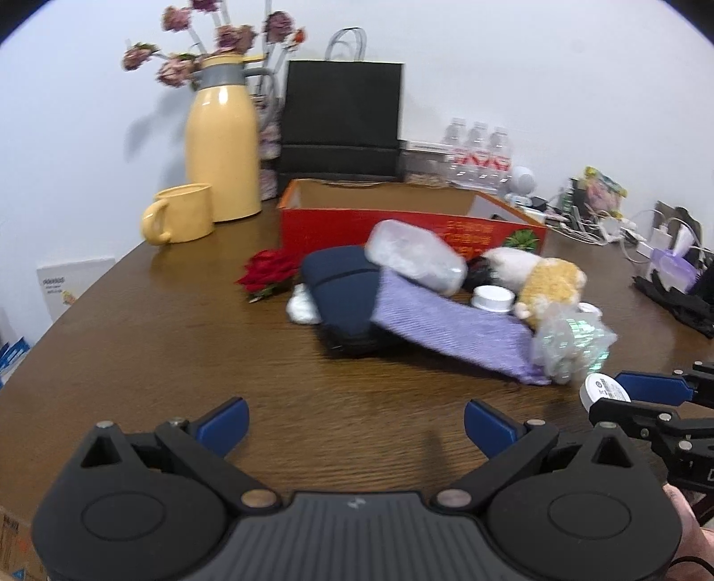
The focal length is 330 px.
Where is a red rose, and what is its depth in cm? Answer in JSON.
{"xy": [268, 271], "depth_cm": 29.5}
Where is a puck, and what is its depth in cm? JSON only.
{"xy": [602, 389], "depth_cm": 15.7}
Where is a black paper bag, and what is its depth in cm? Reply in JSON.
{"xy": [342, 120], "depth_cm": 60.6}
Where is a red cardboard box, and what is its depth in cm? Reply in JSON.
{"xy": [334, 229], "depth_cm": 33.9}
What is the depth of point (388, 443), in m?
0.18
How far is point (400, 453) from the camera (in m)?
0.17
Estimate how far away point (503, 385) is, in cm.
22.2
